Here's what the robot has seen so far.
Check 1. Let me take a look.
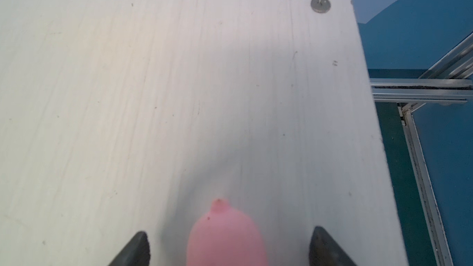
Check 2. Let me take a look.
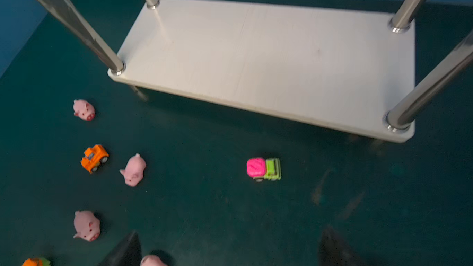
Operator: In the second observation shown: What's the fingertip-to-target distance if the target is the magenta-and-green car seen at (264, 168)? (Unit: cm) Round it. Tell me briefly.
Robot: 27 centimeters, roughly.
